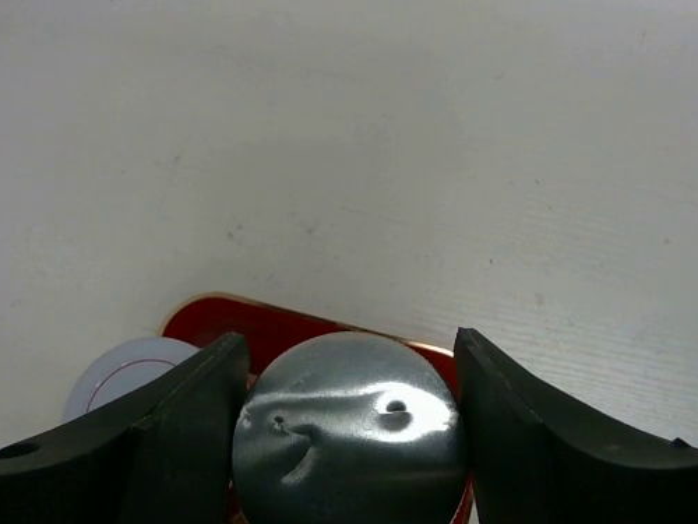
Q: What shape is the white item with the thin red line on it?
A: It looks round, like a disc that is partly hidden.
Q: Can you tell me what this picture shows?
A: A shiny, dented silver-grey object sits between two black gripper fingers, with a red item with a gold-coloured edge and a white item behind it on a pale, lightly marked surface.
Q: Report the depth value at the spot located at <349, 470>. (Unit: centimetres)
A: About 12.5 cm.
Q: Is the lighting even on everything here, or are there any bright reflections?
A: It isn't even, as there is a bright glare on part of the scene near the bottom.
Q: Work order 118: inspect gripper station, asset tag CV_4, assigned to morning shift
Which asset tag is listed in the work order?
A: CV_4
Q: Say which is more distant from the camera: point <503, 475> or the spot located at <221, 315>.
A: The spot located at <221, 315>.
